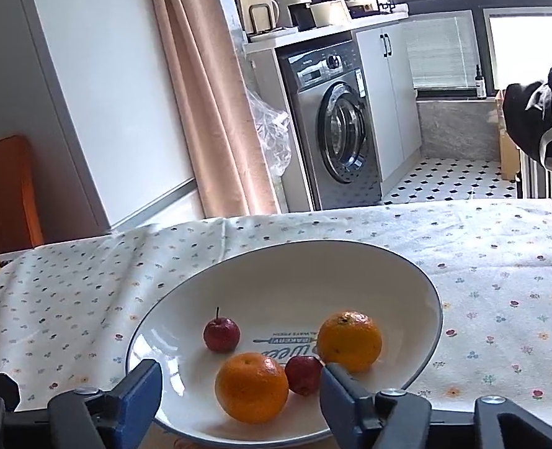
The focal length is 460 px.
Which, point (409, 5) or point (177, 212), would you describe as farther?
point (409, 5)

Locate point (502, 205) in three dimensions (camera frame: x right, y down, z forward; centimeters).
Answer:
(24.2, -2.3, 45.5)

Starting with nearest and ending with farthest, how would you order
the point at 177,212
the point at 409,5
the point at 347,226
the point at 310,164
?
the point at 347,226, the point at 177,212, the point at 310,164, the point at 409,5

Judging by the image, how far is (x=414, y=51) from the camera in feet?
8.75

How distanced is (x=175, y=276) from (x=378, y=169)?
194.8 centimetres

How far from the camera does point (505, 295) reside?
1.040 ft

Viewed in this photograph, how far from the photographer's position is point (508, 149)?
2191mm

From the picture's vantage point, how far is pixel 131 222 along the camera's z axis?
3.826 feet

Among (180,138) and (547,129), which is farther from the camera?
(180,138)

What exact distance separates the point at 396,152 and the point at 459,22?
3.059 feet

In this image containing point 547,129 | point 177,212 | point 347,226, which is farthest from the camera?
point 177,212

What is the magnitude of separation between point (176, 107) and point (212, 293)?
1.02 meters

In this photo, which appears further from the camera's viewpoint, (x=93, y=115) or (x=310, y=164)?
(x=310, y=164)

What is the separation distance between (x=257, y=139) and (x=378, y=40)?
124.1cm

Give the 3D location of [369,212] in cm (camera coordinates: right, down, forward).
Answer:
(10.4, -1.4, 50.9)

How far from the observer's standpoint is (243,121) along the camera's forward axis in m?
1.38

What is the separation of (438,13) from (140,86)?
205.9 centimetres

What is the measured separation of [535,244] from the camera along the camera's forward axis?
1.219ft

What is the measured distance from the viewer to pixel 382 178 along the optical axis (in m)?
2.35

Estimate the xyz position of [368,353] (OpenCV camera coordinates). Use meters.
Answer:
(0.057, 0.077, 0.269)

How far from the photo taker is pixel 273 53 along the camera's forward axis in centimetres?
160.3

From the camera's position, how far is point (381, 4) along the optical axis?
2483mm

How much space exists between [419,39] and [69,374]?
111.14 inches
